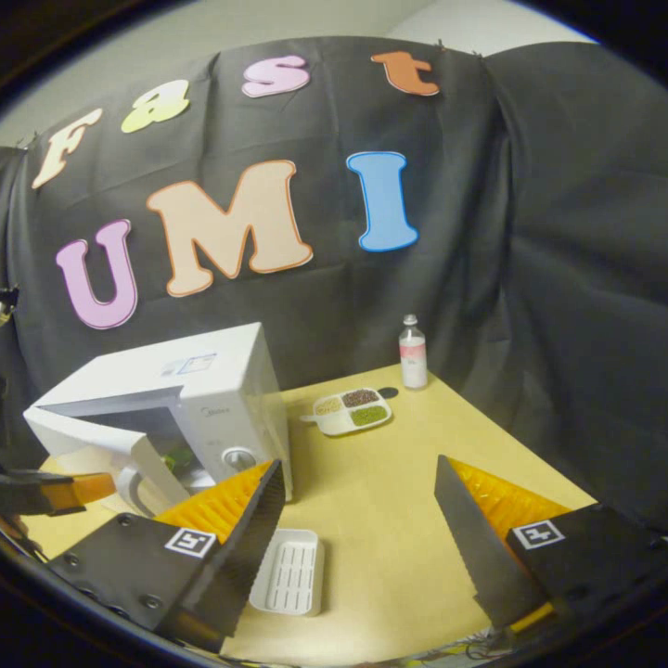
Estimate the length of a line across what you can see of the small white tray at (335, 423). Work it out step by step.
Actual span ≈ 17.4 cm
Opposite edges: (306, 422), (386, 402)
Apparent span = √((386 - 306)² + (422 - 402)²) = 82 px
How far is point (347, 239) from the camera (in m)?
0.66
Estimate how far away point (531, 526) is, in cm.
6.4
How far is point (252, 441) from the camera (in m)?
0.32
